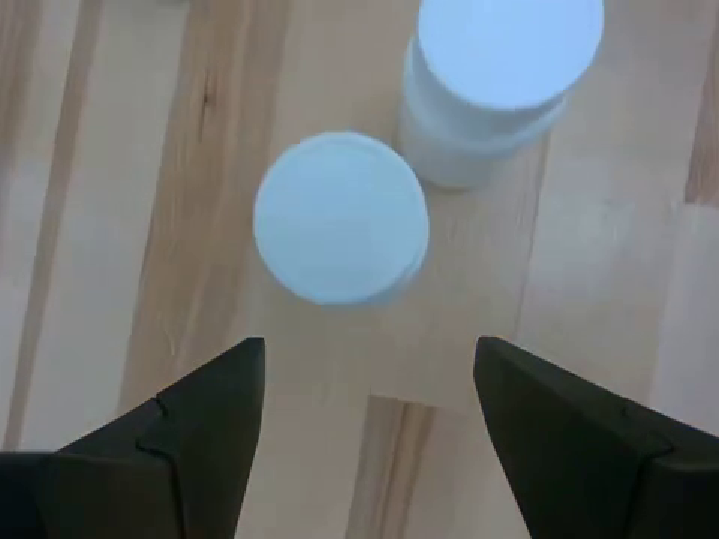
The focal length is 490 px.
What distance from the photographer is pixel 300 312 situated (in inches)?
6.76

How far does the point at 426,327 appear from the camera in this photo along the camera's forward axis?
6.64 inches

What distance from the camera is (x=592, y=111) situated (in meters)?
0.166

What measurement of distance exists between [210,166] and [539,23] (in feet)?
0.386

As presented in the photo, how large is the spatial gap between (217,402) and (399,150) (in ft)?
0.396

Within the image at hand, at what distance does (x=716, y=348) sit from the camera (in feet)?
0.538

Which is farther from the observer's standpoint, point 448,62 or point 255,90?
point 255,90

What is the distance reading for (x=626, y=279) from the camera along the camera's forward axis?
6.48 inches

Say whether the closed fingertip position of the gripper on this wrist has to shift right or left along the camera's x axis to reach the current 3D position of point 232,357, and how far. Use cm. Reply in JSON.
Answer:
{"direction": "left", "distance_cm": 2.7}

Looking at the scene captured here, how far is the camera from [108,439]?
59 millimetres

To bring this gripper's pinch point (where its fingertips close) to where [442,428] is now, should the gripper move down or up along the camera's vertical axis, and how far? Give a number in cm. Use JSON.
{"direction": "down", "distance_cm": 3.6}

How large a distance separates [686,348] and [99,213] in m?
0.210

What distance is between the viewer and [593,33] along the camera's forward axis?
0.321ft

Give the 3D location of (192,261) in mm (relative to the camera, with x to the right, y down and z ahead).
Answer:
(-61, -3, 174)

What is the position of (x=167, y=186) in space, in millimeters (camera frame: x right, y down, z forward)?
(-71, -31, 175)

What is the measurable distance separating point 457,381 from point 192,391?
0.370 ft

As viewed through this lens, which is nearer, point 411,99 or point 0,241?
point 411,99

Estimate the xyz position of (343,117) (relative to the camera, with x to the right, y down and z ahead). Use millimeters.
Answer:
(-6, -54, 172)

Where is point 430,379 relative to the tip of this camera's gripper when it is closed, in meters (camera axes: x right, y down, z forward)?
(0.021, 0.019, 0.059)

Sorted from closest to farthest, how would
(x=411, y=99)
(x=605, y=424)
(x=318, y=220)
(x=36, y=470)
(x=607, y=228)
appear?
(x=36, y=470) → (x=605, y=424) → (x=318, y=220) → (x=411, y=99) → (x=607, y=228)

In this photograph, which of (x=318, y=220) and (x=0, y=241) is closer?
(x=318, y=220)

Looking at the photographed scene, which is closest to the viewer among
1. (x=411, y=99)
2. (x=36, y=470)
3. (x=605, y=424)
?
(x=36, y=470)

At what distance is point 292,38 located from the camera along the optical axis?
0.172m

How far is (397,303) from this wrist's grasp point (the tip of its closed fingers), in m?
0.061

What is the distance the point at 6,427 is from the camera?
0.178 metres

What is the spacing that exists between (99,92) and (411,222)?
147 millimetres

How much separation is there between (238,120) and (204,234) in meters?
0.043
